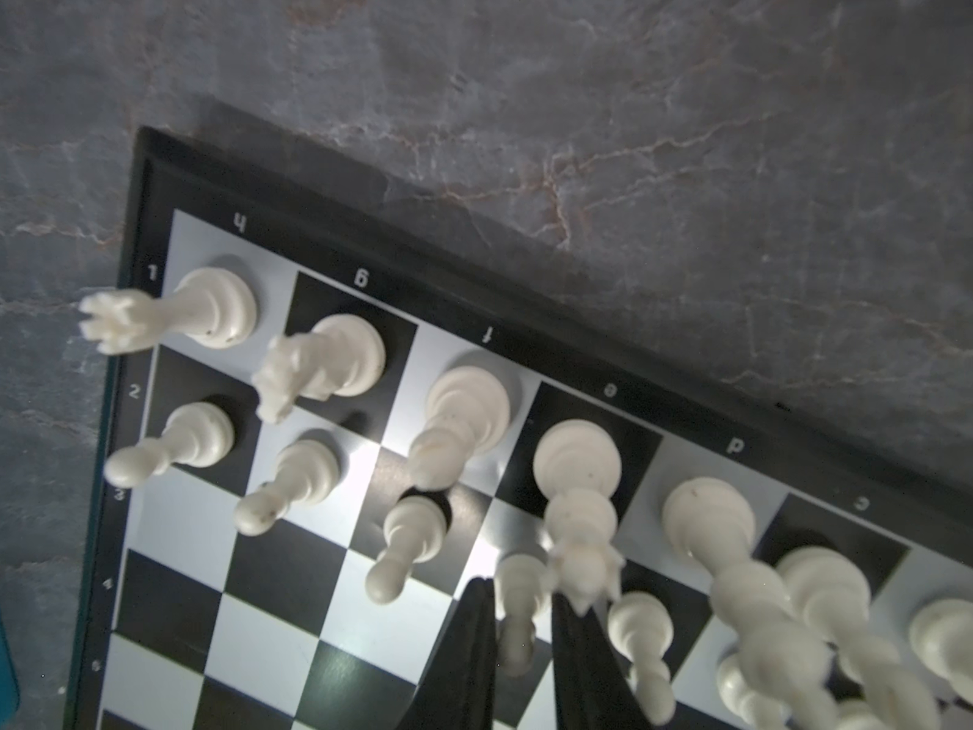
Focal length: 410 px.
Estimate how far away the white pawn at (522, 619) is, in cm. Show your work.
Real size ~ 2.6 cm
Edges: (520, 554), (524, 672)
Size in pixels = sqrt((524 - 520)**2 + (672 - 554)**2) = 118 px
Depth = focal length * real size / size in pixels = 410 * 2.6 / 118 = 9.0 cm
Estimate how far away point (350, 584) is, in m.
0.115
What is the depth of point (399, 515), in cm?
10.2
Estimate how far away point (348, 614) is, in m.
0.117
